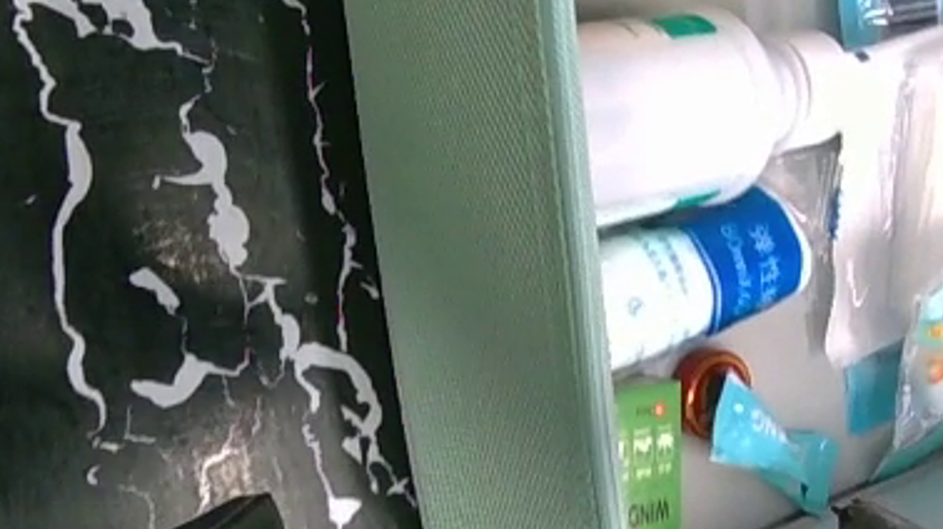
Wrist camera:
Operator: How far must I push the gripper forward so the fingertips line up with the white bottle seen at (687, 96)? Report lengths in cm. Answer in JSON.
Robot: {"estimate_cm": 10}
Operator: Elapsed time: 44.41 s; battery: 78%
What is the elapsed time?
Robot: 44.41 s
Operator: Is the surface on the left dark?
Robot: Yes, it is black with white and grey veins.
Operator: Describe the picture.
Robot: A pale green fabric-sided container holding bottles, packets and other small items sits on a black surface with white veins.
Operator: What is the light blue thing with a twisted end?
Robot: It is a small light blue wrapper, like that of a wrapped sweet.
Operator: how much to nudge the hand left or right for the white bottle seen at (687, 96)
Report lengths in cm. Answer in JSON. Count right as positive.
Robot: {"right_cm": 3}
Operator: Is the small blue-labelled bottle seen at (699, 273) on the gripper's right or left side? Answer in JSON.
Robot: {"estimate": "right"}
